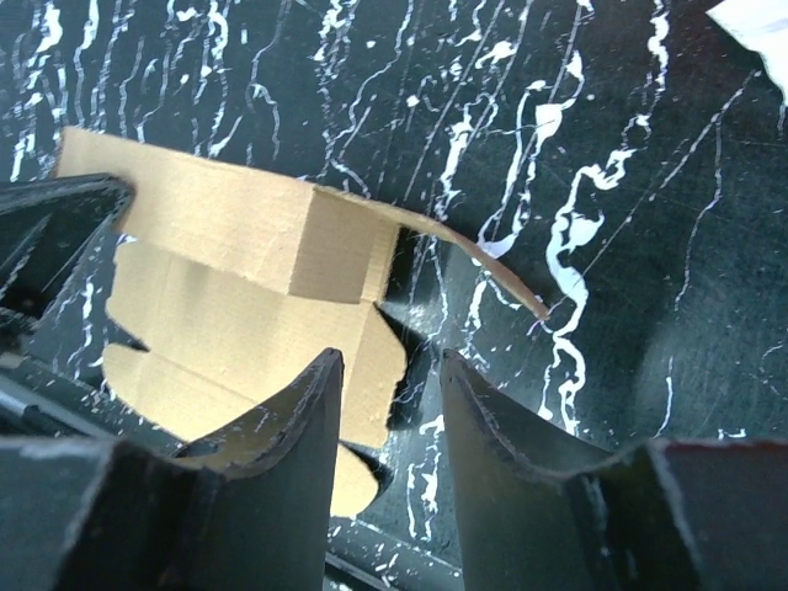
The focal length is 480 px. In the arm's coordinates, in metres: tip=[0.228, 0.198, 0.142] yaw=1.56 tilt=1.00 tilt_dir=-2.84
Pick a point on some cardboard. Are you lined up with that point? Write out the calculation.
Cardboard: pixel (253, 270)
Where the gripper would land if lowered vertically: (495, 347)
Gap right in the image ≈ -0.085 m
Gap up in the image ≈ 0.037 m
Image right, in the arm's axes = (cos(yaw), sin(yaw)) = (cos(1.56), sin(1.56)) = (0.011, 1.000)
Image up, in the arm's axes = (-sin(yaw), cos(yaw)) = (-1.000, 0.011)
Move = gap right × image right + gap up × image up = -0.085 × (0.011, 1.000) + 0.037 × (-1.000, 0.011) = (-0.038, -0.085) m
Target = tip + move = (0.228, 0.198) + (-0.038, -0.085) = (0.190, 0.113) m
Length of the move = √((-0.038)² + (-0.085)²) = 0.093 m
Lined up (within 0.02 m)? 0.093 ≥ 0.02, so no
